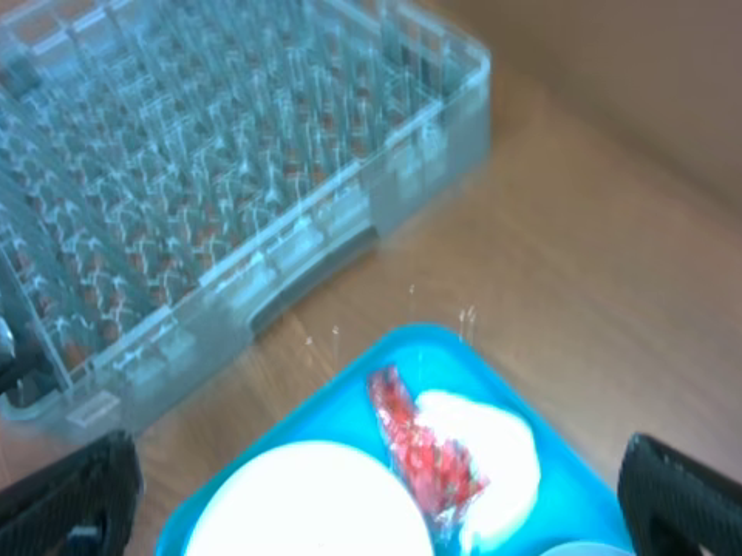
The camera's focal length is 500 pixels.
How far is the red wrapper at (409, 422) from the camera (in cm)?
39.3
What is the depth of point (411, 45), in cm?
52.3
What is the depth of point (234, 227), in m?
0.510
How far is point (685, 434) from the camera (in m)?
0.387
